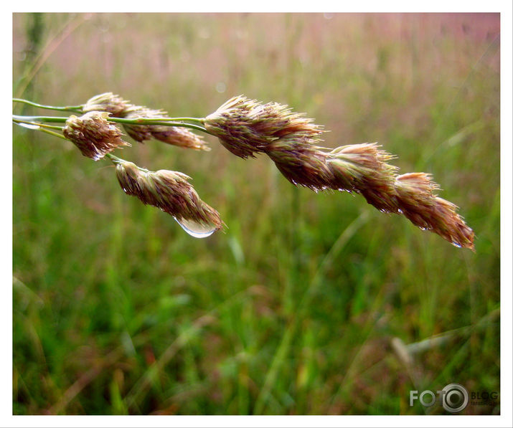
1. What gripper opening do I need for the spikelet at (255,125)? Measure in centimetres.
0.6
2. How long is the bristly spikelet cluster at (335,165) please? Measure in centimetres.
3.2
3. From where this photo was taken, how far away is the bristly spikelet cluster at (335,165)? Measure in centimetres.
7.5
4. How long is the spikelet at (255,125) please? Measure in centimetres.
1.3
